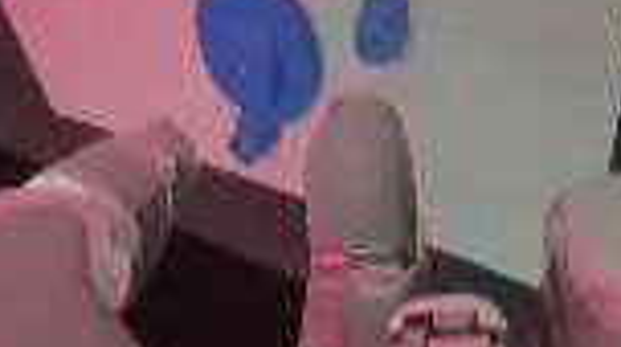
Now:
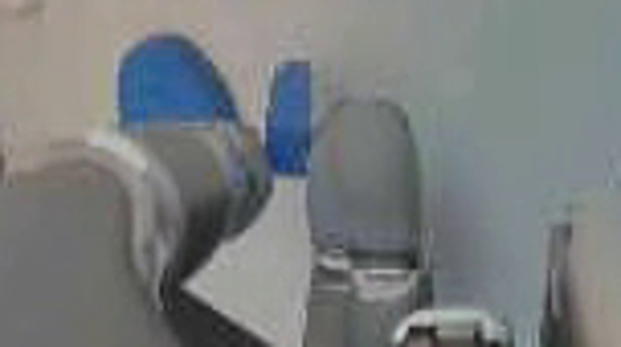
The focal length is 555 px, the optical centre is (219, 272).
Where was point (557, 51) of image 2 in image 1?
out of view
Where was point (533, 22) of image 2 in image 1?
out of view
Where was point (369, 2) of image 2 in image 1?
out of view
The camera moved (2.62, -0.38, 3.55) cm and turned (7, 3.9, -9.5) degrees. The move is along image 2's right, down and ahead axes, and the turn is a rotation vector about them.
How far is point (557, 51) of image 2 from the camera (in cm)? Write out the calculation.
In image 1: out of view, so can't triangulate
Estimated depth ≈ 10.4 cm
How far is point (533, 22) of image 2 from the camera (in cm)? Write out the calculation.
In image 1: out of view, so can't triangulate
Estimated depth ≈ 10.5 cm
